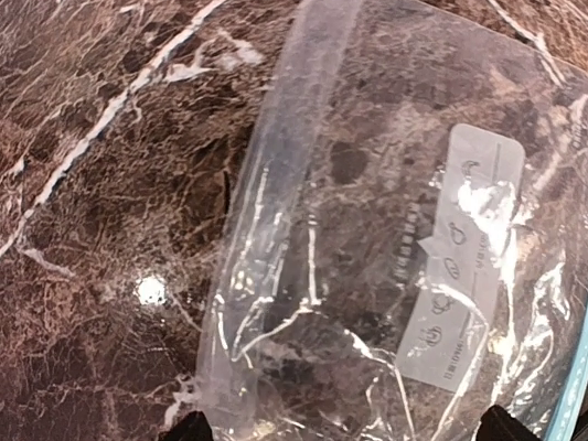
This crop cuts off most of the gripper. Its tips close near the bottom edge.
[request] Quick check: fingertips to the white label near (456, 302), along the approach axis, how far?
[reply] Roughly 6.1 cm
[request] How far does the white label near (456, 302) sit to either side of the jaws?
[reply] 4.5 cm to the right
